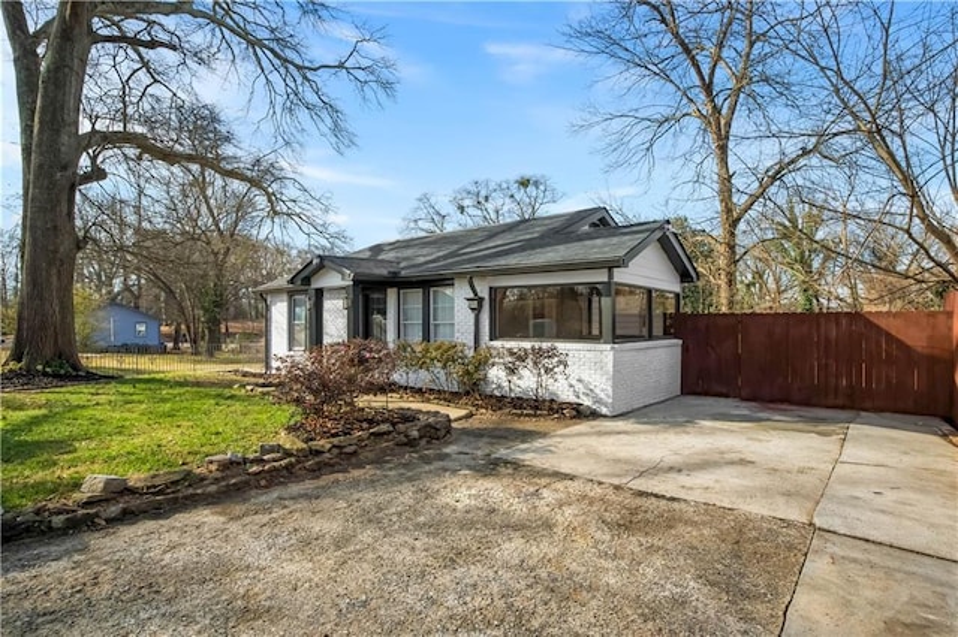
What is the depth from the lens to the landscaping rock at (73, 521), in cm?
396.7
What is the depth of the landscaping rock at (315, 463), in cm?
559.2
